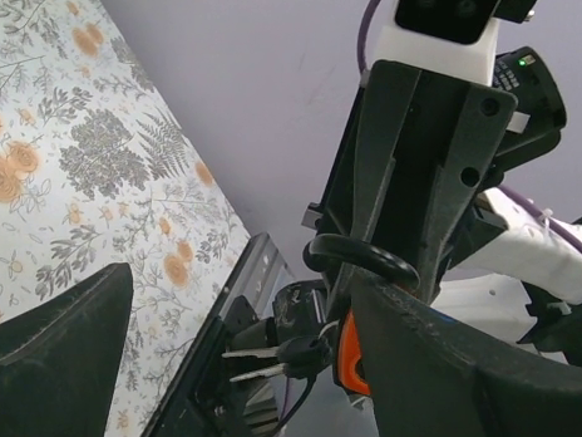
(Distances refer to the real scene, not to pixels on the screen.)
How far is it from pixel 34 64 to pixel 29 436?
1.616 ft

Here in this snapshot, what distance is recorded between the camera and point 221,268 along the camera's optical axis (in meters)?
0.640

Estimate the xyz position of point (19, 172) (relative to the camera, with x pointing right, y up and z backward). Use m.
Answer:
(-0.229, 0.039, -0.394)

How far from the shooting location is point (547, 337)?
1.667 feet

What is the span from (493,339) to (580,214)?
0.743 metres

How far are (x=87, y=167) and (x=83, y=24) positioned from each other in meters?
0.235

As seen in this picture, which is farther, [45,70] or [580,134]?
[580,134]

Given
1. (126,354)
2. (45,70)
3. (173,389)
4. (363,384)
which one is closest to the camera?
(363,384)

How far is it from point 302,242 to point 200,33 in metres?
0.359

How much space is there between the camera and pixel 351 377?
0.167 meters

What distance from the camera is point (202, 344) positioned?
514 mm

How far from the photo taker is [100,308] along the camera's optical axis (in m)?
0.116

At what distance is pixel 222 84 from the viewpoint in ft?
2.379

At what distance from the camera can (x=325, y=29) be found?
684 mm

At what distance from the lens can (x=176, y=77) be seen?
728mm

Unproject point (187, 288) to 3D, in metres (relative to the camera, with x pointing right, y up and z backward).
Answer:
(-0.117, -0.078, -0.546)

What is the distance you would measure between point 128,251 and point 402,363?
0.419 meters

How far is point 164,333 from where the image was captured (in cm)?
47.5

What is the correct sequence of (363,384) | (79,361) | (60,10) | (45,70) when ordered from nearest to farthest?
1. (79,361)
2. (363,384)
3. (45,70)
4. (60,10)

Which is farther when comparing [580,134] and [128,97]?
[580,134]

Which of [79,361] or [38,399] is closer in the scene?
[38,399]

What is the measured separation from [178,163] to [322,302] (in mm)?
291

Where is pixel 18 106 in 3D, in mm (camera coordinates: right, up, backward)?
(-250, 103, -428)
